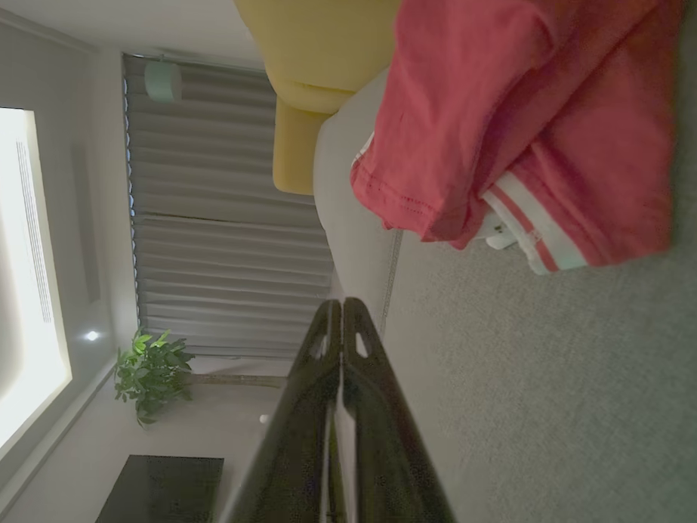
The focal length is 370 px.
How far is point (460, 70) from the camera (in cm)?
15.6
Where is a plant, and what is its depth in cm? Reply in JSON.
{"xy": [151, 370], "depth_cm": 337.5}
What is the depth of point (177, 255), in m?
3.794
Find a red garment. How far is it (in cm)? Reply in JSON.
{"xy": [527, 100], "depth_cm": 13.7}
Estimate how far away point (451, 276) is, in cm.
26.1
